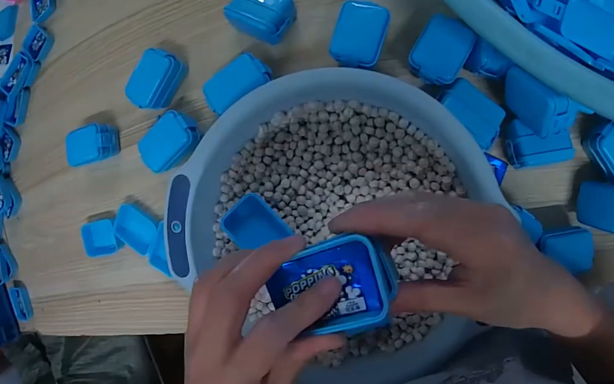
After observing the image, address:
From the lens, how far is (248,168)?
0.322 metres

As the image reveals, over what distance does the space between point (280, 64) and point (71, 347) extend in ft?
2.801

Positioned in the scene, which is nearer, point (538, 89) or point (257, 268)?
point (257, 268)

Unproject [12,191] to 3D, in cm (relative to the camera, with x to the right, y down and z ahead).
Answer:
(-45.6, -2.5, 44.4)

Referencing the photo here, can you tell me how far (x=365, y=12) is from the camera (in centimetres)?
28.8

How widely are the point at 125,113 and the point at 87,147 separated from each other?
0.200ft

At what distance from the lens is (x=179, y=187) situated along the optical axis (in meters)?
0.290

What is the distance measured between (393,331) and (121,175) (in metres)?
0.346

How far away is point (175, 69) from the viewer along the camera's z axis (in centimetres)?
34.2

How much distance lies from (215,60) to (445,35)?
223 mm

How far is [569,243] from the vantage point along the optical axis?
26.7cm

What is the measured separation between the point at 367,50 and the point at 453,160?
0.115 m

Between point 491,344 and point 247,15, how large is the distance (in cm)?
34.8

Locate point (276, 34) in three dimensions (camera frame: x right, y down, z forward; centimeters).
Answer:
(-2.8, -14.6, 32.0)

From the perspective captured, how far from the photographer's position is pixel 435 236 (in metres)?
0.153

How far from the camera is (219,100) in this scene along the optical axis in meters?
0.316

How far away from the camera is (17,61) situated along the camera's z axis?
1.338ft

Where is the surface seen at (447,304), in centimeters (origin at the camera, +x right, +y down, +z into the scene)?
(7.2, 5.5, 17.2)

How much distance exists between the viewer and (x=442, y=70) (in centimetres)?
28.1
